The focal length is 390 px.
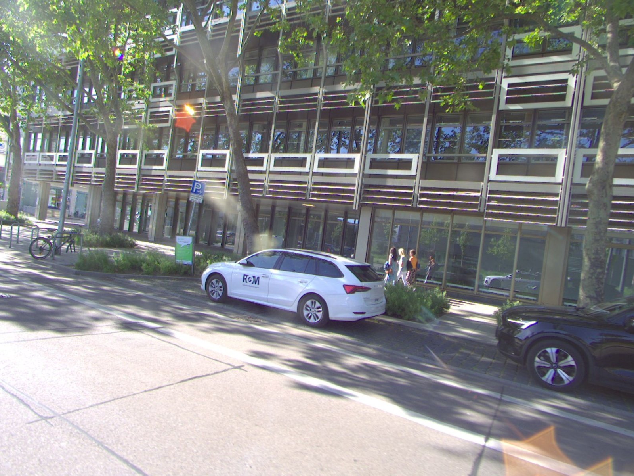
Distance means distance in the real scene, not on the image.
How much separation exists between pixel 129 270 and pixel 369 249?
10.1 m

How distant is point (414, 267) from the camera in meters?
14.7

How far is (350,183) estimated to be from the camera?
17142mm

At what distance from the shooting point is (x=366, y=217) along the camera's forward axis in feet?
58.4

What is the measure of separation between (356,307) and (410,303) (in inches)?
105

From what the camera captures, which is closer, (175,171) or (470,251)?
(175,171)

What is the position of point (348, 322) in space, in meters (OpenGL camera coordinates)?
(0.67, -1.74, -8.35)

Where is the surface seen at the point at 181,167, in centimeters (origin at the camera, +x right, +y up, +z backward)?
(-835, 419, -2406)

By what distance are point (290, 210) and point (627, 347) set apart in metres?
19.4

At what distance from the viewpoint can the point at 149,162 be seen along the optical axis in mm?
25483

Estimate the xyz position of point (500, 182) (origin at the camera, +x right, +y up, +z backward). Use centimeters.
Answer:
(703, 204, -1520)

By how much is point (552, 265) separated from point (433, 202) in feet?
15.9

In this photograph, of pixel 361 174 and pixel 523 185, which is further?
pixel 361 174

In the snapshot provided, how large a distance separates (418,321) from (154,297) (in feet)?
20.4

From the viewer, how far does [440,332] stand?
8551mm

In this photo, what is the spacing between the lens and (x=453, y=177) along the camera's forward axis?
16.1 m

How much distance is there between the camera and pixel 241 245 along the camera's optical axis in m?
21.7

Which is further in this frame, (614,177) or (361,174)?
(361,174)

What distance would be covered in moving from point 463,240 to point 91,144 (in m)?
29.0

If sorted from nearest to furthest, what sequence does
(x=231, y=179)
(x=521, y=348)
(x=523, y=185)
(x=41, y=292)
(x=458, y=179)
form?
1. (x=521, y=348)
2. (x=41, y=292)
3. (x=523, y=185)
4. (x=458, y=179)
5. (x=231, y=179)

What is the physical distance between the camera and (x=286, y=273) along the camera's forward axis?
8.33 metres

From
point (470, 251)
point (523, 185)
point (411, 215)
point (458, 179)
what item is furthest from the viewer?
point (470, 251)

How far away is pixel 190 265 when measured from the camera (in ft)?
40.3
